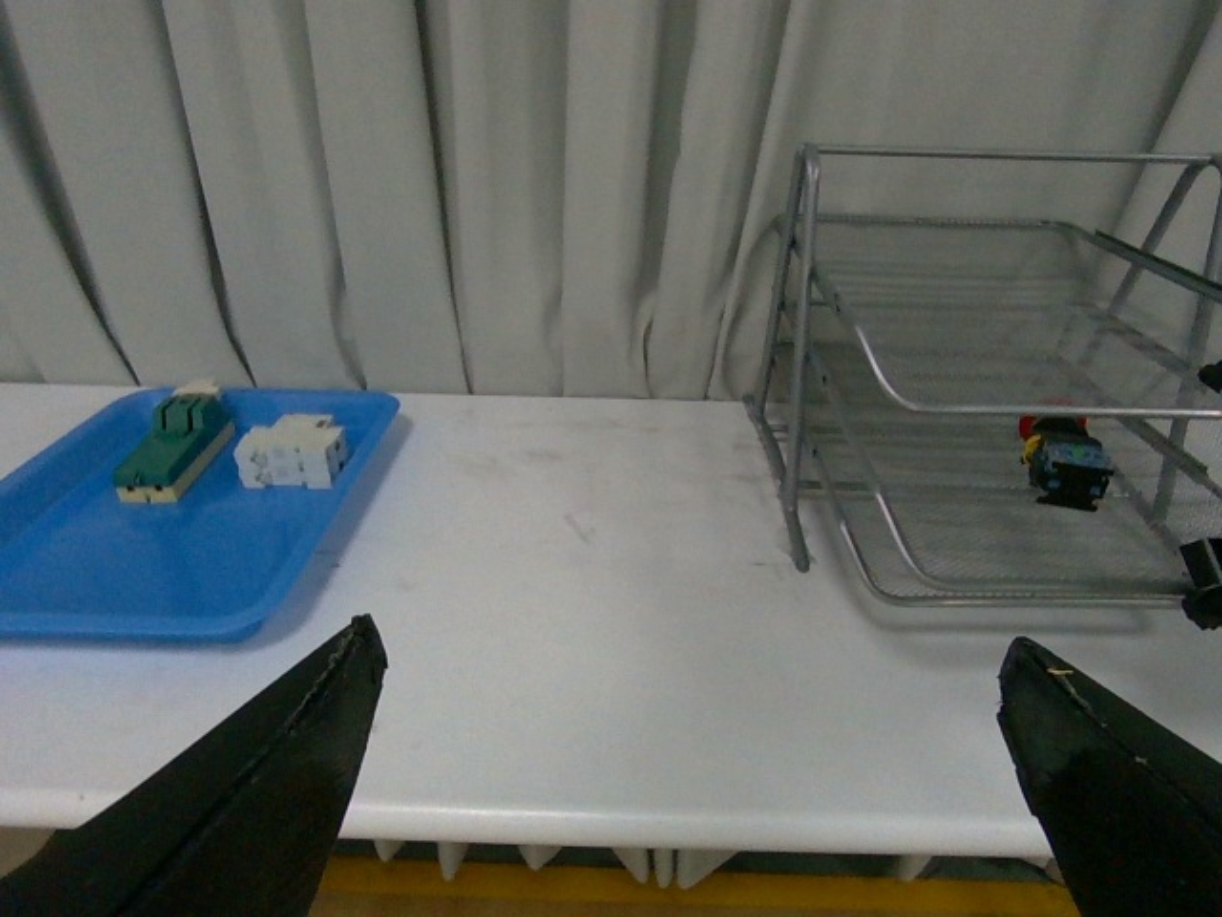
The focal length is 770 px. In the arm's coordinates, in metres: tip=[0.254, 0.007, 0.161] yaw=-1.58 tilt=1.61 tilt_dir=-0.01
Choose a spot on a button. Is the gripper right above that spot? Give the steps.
Button: pixel (1064, 461)
Where the gripper would land: below the picture
Gap right in the picture ≈ 0.256 m
Gap up in the picture ≈ 0.308 m
Picture right, in the arm's axes = (cos(yaw), sin(yaw)) = (cos(-1.58), sin(-1.58)) = (-0.009, -1.000)
Picture up, in the arm's axes = (-sin(yaw), cos(yaw)) = (1.000, -0.009)
Move = gap right * picture right + gap up * picture up = 0.256 * (-0.009, -1.000) + 0.308 * (1.000, -0.009) = (0.306, -0.259) m
Target = tip + move = (0.254, 0.007) + (0.306, -0.259) = (0.560, -0.252) m
Length of the move = sqrt(0.306^2 + (-0.259)^2) = 0.401 m
Lined up (within 0.02 m)? 0.401 >= 0.02, so no
